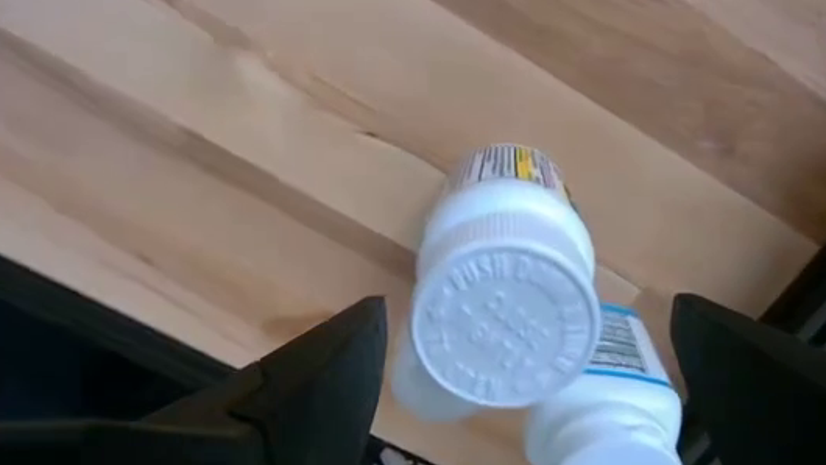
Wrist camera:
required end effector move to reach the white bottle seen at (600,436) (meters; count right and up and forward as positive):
[0.020, -0.044, 0.013]
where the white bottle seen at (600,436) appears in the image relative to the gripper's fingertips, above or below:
below
